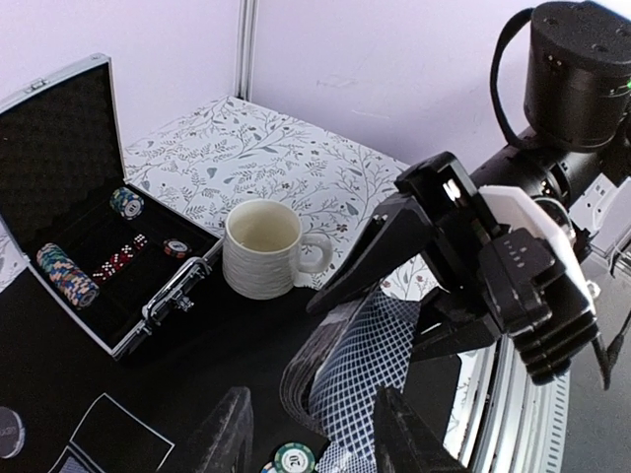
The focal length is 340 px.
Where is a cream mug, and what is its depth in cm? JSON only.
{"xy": [263, 261], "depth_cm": 35.6}
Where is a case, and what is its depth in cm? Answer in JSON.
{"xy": [62, 169], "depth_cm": 34.9}
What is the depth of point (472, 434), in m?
0.31
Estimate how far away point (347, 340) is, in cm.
13.3
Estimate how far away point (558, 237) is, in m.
0.08
